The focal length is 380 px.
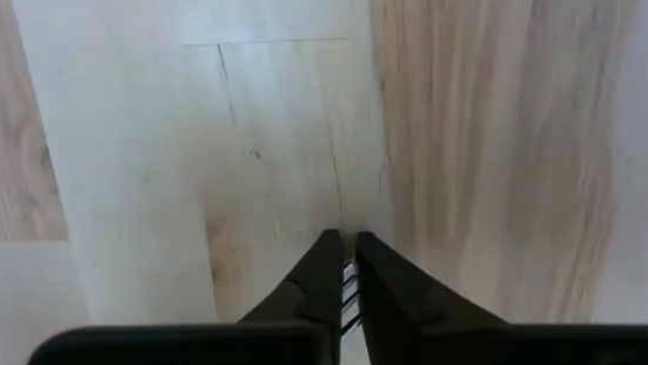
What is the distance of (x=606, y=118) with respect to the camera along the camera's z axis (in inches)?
3.41

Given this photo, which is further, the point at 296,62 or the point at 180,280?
the point at 180,280

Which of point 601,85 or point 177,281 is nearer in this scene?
point 601,85

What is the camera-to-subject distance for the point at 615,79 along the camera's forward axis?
0.084 meters

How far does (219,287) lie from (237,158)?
1.58 inches

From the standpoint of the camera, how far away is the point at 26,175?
10.4cm

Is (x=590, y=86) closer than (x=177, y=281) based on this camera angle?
Yes

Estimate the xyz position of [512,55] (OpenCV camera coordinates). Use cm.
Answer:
(4.2, -2.8, 8.4)

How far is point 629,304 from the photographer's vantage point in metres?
0.100

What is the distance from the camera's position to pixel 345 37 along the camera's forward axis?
0.282ft

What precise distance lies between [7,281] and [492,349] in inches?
5.63

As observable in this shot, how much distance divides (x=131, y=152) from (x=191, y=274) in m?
0.039

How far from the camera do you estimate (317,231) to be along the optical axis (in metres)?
0.101

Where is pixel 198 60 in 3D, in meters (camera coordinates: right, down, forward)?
(-0.030, -0.030, 0.090)

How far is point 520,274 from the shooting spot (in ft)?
0.330

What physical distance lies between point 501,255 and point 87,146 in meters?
0.114

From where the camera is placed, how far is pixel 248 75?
0.297ft

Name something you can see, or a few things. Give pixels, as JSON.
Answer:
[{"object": "orange fork", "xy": [347, 294]}]
